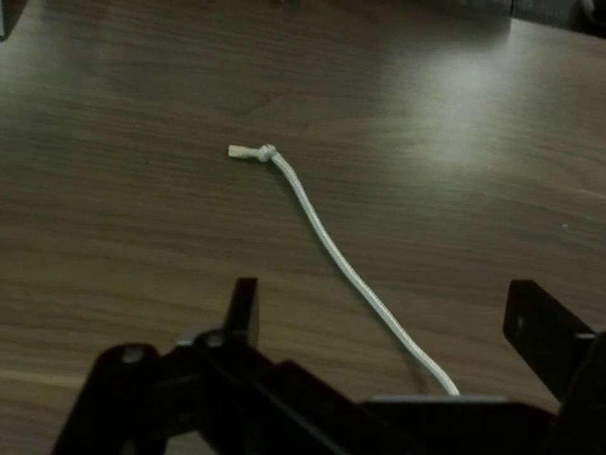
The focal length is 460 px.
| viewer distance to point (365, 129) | 31.2 cm |
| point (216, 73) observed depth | 30.0 cm |
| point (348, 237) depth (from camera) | 30.2 cm |
